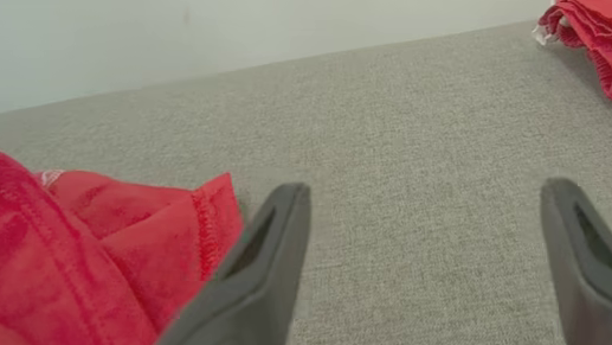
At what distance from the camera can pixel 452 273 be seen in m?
0.213

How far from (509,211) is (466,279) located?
4.1 cm

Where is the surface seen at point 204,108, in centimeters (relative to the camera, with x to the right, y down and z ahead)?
(-6.1, -4.0, 38.6)

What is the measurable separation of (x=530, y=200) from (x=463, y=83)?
0.412 ft

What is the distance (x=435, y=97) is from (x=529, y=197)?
111 mm

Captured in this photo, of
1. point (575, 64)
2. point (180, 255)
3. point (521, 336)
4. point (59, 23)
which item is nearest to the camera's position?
point (521, 336)

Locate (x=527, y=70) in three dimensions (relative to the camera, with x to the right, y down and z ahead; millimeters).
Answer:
(135, -64, 339)

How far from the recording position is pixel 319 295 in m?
0.221

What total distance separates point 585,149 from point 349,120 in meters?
0.130

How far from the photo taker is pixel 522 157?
0.261m

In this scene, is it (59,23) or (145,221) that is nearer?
(145,221)

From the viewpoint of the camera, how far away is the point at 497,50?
1.246 ft

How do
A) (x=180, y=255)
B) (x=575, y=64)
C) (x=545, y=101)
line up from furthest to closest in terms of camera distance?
1. (x=575, y=64)
2. (x=545, y=101)
3. (x=180, y=255)

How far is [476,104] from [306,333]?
0.553 ft

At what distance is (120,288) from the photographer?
0.689 ft

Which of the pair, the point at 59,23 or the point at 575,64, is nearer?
the point at 575,64

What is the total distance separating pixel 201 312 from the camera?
8.4cm

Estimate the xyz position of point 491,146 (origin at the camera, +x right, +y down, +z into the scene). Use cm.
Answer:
(9.0, -1.3, 27.3)

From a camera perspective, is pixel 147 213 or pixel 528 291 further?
pixel 147 213

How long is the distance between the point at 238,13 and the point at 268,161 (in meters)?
0.346

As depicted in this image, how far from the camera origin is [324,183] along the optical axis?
0.915 feet

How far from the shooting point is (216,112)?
37.8 cm

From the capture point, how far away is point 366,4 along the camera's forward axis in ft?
1.953
